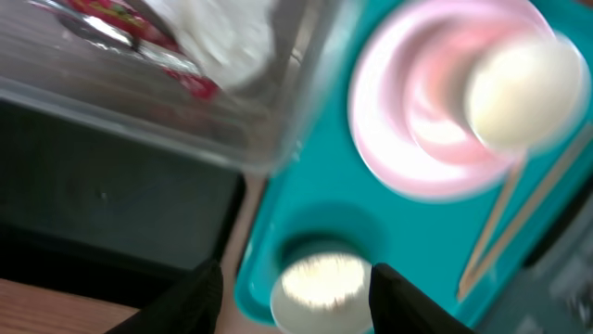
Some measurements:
Could you figure out which of point (188,252) and point (373,72) is farther away?

point (188,252)

depth of point (555,41)
Roughly is fine.

about 18 cm

Find the distance between point (146,30) and the camera. Roughly is fine.

about 23 cm

Point (428,227) is less than 20 cm from camera, true? Yes or no?

no

Please report the distance between the lens and point (554,273). Roughly is fine.

about 31 cm

